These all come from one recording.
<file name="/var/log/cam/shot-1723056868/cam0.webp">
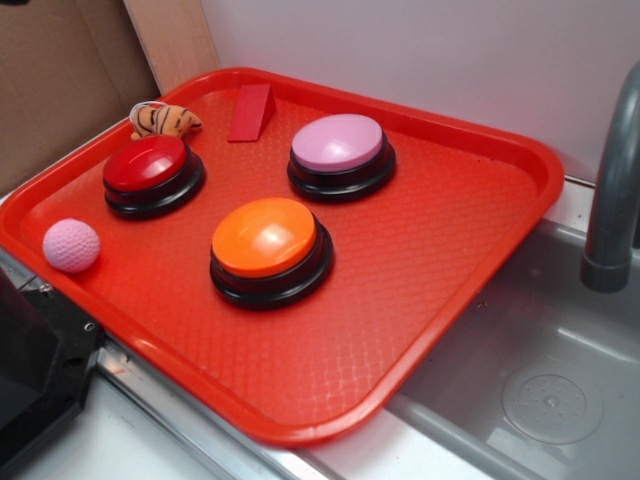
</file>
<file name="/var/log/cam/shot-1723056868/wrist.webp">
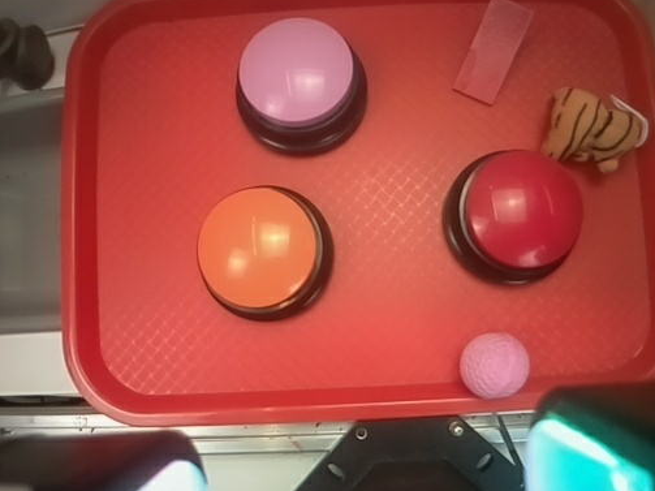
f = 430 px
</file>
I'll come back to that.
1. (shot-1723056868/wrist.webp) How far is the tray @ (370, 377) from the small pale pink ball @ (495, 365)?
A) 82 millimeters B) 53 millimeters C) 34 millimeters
A
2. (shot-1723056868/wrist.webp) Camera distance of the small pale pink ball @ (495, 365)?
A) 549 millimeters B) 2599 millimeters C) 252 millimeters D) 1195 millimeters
C
